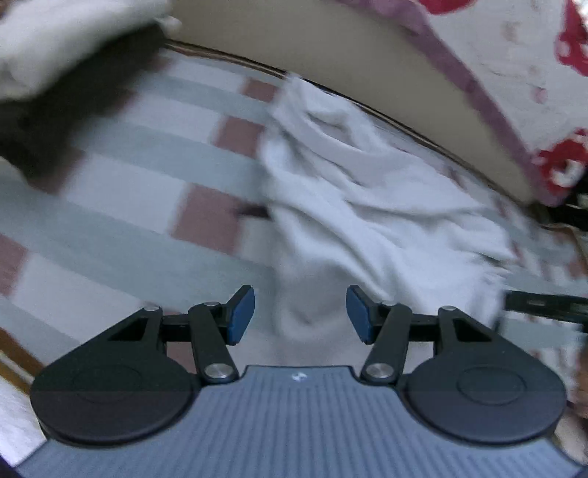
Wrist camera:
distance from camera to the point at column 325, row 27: 36.7cm
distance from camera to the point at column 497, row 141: 47.1cm
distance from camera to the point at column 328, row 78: 44.9cm
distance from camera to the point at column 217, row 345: 7.6cm
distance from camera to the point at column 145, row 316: 8.9cm
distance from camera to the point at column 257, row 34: 38.8cm
